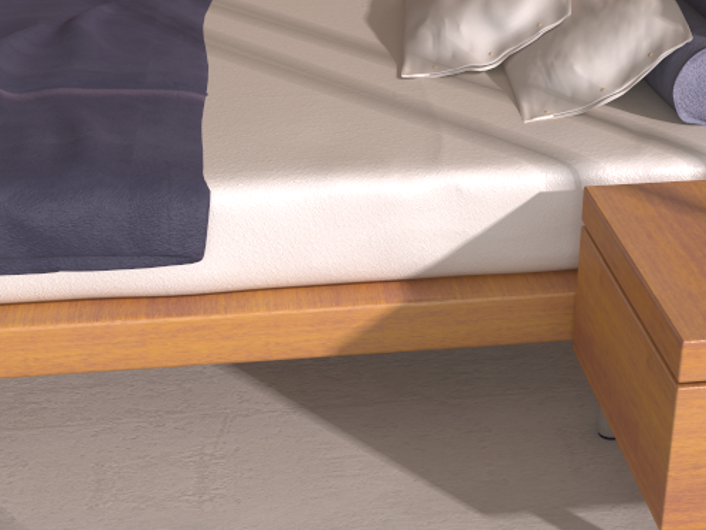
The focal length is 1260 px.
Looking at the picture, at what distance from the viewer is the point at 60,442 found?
2.75 m

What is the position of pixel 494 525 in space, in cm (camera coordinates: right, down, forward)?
(28, 51, 246)

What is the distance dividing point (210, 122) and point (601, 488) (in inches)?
46.9

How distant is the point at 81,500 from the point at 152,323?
0.39 meters

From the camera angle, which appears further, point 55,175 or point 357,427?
point 357,427

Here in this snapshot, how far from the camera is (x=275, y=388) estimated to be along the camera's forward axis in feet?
9.60

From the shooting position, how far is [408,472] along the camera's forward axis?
8.61 ft

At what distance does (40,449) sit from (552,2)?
63.9 inches

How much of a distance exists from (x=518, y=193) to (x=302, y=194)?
451 mm

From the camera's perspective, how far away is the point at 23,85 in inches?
120

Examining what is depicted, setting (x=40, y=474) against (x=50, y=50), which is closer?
(x=40, y=474)

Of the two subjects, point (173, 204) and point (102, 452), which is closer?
point (173, 204)

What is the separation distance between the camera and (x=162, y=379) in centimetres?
298

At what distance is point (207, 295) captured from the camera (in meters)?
2.69

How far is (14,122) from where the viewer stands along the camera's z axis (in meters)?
2.82

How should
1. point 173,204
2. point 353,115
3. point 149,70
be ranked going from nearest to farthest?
1. point 173,204
2. point 353,115
3. point 149,70

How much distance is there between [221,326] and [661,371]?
3.16 feet

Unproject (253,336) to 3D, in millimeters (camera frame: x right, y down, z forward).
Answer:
(-210, 151, 2657)

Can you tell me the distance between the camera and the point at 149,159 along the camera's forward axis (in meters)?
2.64

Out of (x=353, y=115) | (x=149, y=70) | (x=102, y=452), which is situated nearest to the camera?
(x=102, y=452)

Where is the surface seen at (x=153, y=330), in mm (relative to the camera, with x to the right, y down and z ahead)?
(-414, 137, 2630)

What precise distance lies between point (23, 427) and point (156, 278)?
492 mm

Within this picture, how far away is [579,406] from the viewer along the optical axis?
112 inches
